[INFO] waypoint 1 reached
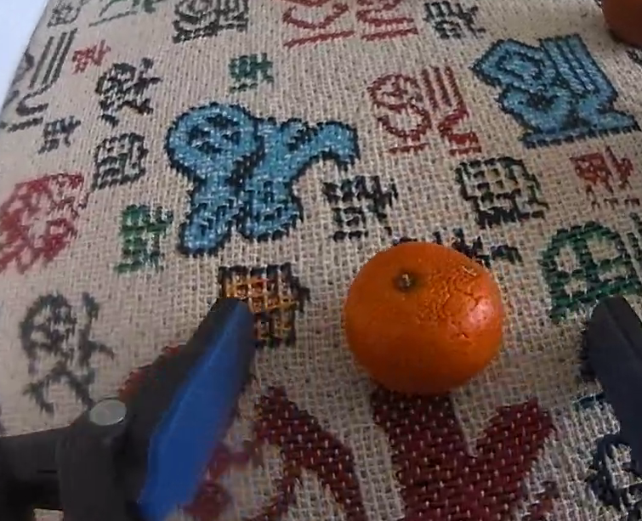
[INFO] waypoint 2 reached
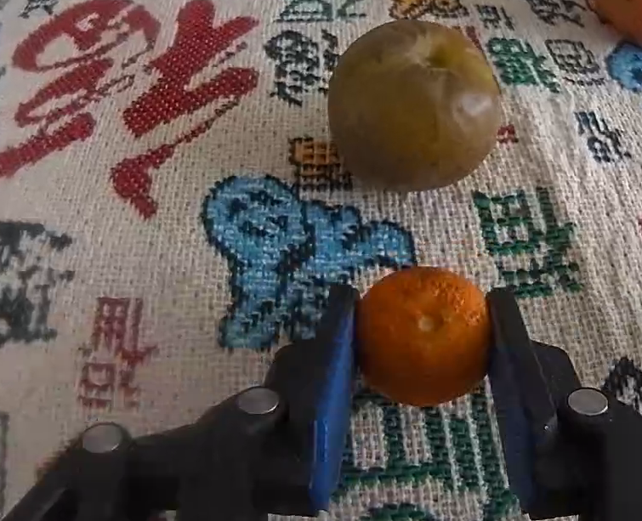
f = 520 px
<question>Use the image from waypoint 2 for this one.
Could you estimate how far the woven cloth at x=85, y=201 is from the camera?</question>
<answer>The distance from the camera to the woven cloth at x=85, y=201 comes out to 6.2 inches.</answer>
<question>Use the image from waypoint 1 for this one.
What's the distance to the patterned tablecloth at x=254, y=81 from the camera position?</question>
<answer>The distance between the lens and the patterned tablecloth at x=254, y=81 is 6.7 inches.</answer>
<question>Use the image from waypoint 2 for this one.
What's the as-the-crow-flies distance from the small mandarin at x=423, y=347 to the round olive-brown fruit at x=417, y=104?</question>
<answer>Taking depth into account, the small mandarin at x=423, y=347 and the round olive-brown fruit at x=417, y=104 are 2.3 inches apart.</answer>
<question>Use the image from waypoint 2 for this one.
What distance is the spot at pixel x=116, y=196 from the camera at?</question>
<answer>The spot at pixel x=116, y=196 sits 6.2 inches from the camera.</answer>
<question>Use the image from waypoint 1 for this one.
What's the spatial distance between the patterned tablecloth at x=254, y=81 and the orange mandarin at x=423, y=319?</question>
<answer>Measured in 3D, the distance from the patterned tablecloth at x=254, y=81 to the orange mandarin at x=423, y=319 is 4.4 inches.</answer>
